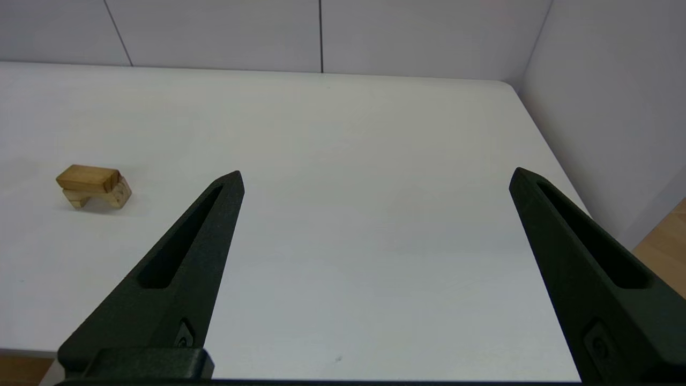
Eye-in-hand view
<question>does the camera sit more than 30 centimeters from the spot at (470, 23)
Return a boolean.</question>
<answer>true</answer>
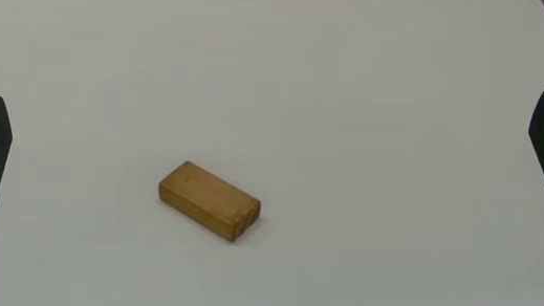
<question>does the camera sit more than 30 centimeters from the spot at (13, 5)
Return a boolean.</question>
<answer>true</answer>
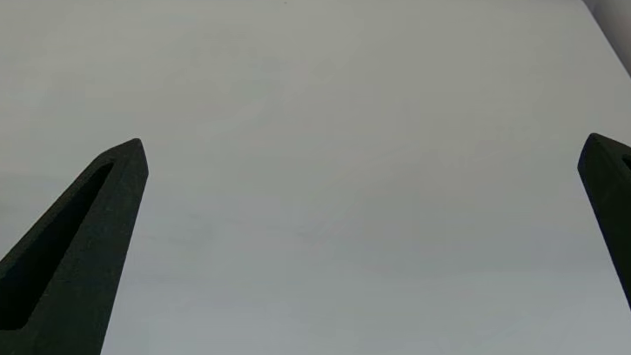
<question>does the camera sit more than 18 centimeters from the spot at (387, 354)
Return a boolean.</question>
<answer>true</answer>
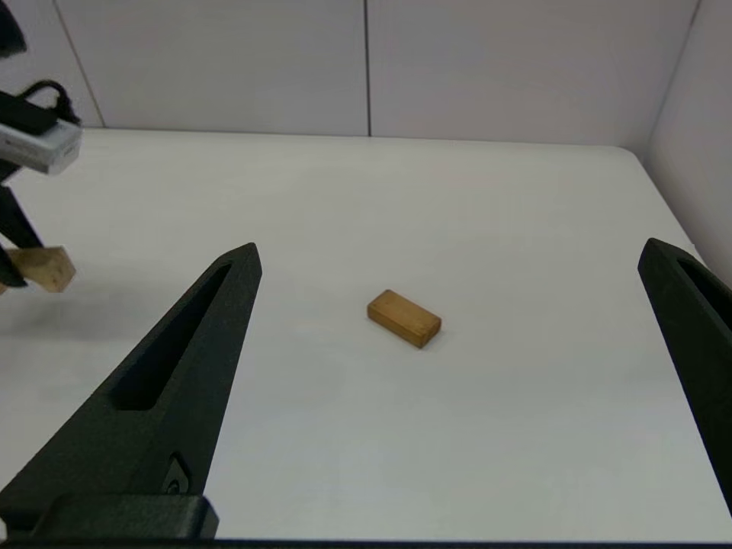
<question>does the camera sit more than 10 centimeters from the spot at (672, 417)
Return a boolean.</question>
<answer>true</answer>
